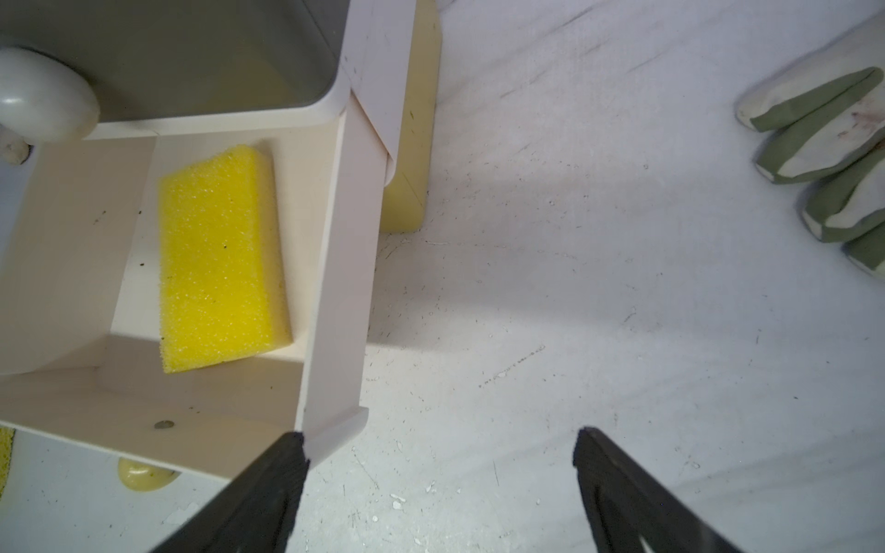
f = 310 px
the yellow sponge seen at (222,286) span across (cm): 7.3
